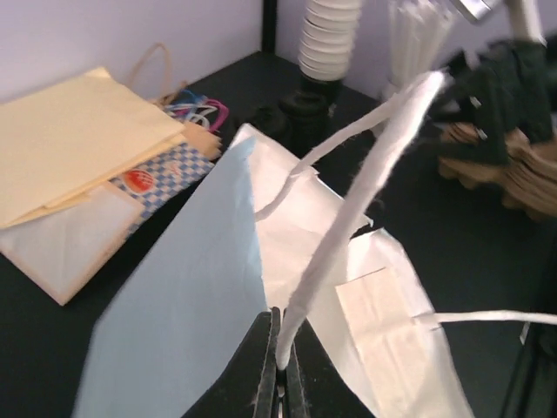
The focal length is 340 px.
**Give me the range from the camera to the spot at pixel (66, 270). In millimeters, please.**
407 millimeters

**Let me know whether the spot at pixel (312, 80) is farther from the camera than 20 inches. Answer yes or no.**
yes

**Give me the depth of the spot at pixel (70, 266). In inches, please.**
16.1 inches

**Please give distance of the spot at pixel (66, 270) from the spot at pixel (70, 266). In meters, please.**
0.005 meters

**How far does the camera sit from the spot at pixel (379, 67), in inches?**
29.4 inches

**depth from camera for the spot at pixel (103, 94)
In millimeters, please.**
532 millimeters

